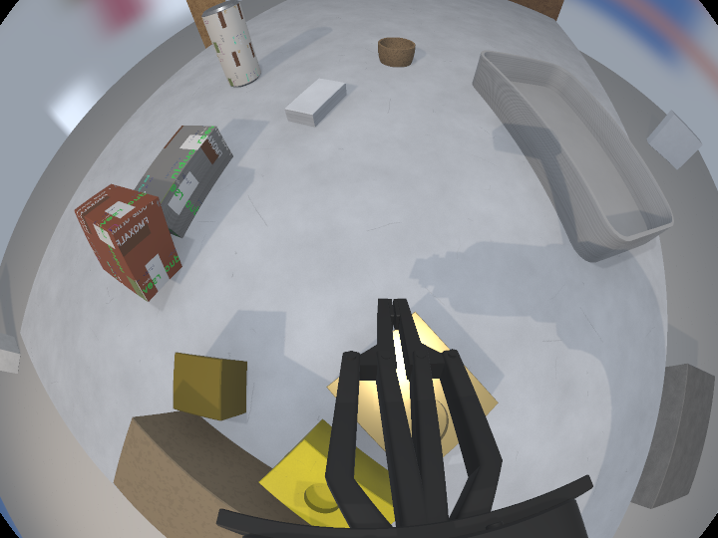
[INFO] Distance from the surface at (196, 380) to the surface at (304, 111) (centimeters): 26.5
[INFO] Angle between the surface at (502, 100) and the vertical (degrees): 0
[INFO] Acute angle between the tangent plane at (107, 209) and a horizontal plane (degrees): 28
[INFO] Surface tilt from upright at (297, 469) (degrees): 90
